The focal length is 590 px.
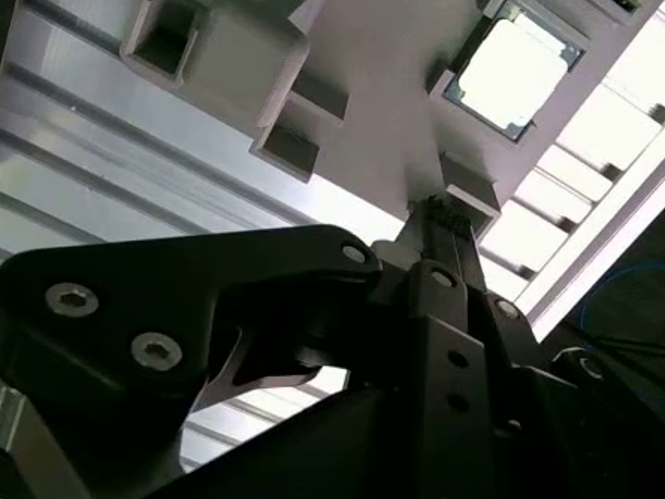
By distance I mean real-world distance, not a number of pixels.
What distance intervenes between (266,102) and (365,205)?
0.177 m

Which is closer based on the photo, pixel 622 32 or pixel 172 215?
pixel 622 32

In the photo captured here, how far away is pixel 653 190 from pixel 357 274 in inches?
11.25

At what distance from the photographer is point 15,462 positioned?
0.267ft

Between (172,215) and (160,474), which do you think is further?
(172,215)

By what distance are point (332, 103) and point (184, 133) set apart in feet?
0.306

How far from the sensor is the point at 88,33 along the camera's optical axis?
0.317 m

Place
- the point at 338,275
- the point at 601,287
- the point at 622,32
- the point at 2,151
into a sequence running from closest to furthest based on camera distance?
the point at 338,275, the point at 622,32, the point at 2,151, the point at 601,287

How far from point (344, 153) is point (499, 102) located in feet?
0.287

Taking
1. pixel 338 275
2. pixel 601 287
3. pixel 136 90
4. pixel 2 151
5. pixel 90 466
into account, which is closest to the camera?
pixel 90 466

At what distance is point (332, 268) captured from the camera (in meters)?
0.111

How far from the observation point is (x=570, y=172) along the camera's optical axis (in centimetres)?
33.1

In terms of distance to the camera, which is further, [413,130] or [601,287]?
[601,287]

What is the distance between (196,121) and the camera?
1.096ft

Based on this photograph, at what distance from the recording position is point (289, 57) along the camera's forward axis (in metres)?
0.172

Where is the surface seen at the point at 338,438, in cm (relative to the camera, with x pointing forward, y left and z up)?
(7.8, -0.1, -2.5)

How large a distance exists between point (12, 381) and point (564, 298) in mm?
350

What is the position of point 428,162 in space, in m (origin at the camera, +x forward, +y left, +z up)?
(0.328, -0.053, 0.048)

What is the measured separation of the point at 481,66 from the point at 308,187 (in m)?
0.119

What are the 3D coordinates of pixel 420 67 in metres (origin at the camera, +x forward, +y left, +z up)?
(0.303, -0.045, 0.093)

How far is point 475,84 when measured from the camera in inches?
11.51

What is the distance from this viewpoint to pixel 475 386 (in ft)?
0.293

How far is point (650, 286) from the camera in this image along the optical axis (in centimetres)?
128.1
